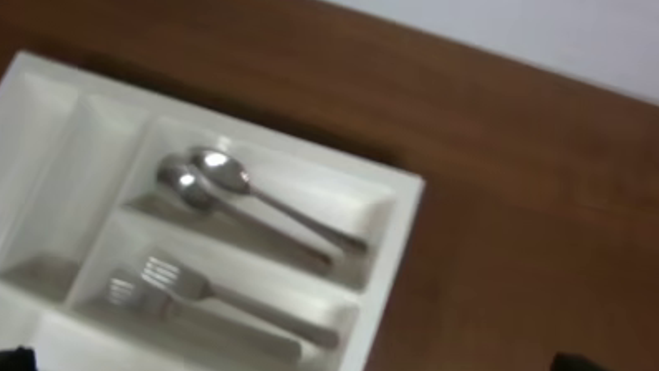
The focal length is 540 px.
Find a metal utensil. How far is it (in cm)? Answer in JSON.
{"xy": [221, 168], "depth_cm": 52.8}
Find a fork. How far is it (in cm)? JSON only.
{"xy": [136, 297], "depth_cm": 51.2}
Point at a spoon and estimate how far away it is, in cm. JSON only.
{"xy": [184, 189], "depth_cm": 51.8}
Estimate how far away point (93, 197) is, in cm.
55.5
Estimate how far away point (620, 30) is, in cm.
47.9
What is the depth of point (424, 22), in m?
0.576
